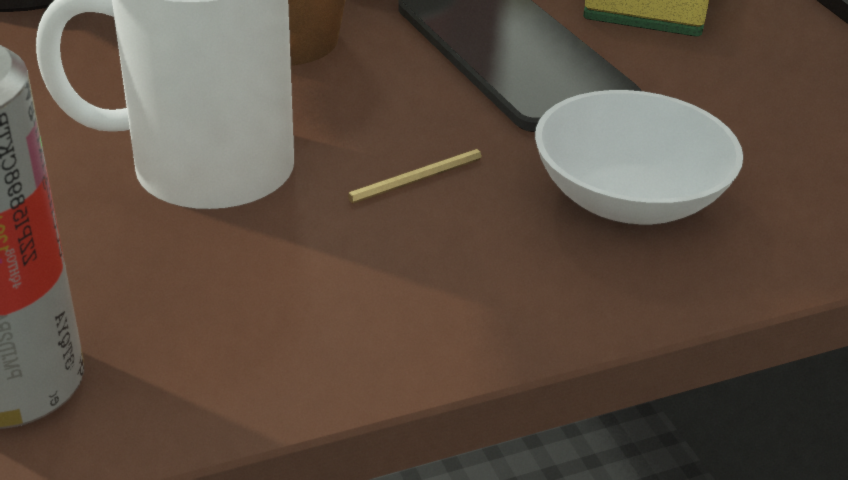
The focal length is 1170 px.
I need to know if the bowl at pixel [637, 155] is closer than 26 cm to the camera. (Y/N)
N.
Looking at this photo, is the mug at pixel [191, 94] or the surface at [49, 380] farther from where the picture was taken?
The mug at pixel [191, 94].
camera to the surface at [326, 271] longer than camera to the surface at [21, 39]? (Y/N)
N.
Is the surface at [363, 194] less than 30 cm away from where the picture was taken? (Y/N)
N.
